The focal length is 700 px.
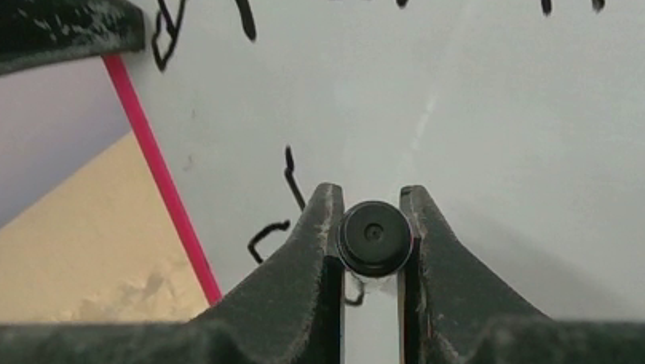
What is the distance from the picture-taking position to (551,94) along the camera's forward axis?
0.180 metres

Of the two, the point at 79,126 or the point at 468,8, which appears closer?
the point at 468,8

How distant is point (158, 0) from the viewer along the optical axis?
0.205 meters

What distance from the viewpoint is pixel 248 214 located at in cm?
23.1

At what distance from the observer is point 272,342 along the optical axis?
7.4 centimetres

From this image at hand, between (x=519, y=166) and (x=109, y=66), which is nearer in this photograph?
(x=519, y=166)

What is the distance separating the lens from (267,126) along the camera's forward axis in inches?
8.38

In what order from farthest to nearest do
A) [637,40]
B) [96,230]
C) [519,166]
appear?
[96,230], [519,166], [637,40]

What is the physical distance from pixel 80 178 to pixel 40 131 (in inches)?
2.13

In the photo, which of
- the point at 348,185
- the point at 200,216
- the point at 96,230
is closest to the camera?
the point at 348,185

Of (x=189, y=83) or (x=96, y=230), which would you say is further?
(x=96, y=230)

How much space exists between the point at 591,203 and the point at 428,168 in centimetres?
4.7

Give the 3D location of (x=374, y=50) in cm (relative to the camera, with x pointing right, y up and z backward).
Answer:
(1.5, 3.7, -19.0)

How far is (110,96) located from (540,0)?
0.517m

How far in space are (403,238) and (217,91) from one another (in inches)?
4.46

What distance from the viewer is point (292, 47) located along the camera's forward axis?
198 mm

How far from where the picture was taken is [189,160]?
228 millimetres

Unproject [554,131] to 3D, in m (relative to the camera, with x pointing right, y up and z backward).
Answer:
(0.063, 0.014, -0.184)

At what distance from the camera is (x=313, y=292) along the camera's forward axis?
9.2 cm

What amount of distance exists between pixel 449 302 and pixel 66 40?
0.509 ft

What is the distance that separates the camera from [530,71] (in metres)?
0.179

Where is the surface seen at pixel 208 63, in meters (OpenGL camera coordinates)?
(-0.034, 0.036, -0.209)

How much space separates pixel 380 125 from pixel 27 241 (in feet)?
1.482
